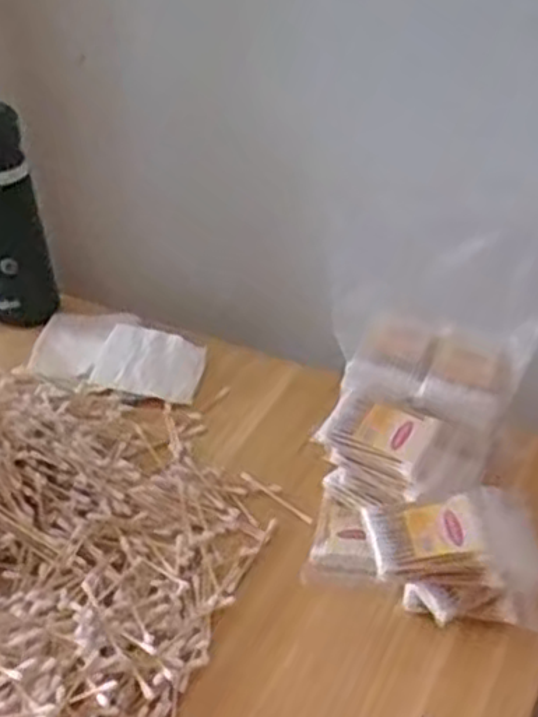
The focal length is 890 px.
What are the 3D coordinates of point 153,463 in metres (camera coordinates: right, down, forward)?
(-0.085, 0.077, 0.647)

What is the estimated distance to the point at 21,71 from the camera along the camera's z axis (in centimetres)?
81.9

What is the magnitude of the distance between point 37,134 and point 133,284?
0.517 ft

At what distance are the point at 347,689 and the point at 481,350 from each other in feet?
0.793

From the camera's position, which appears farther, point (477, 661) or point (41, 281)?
point (41, 281)

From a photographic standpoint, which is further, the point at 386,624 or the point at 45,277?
the point at 45,277

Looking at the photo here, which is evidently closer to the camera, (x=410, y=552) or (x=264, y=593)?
(x=410, y=552)

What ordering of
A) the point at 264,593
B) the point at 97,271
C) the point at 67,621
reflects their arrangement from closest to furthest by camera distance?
the point at 67,621
the point at 264,593
the point at 97,271

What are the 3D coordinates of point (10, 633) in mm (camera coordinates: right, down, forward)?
(-149, 158, 501)

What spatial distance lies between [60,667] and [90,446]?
0.180 metres

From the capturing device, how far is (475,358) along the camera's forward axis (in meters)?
0.589

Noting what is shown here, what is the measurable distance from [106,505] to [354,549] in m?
0.172

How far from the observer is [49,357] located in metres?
0.747

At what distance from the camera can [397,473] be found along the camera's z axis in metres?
0.558

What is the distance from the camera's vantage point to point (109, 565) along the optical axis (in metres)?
0.574

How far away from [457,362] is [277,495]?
0.155 metres

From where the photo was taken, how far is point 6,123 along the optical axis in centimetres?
71.8

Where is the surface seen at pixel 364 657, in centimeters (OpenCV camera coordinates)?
(5.8, 18.3, 52.9)

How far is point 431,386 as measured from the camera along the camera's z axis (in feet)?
1.899

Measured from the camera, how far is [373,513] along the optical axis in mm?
537

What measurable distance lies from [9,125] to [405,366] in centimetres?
36.8

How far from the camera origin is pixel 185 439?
670 mm

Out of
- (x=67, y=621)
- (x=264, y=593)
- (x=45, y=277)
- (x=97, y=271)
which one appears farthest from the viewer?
(x=97, y=271)
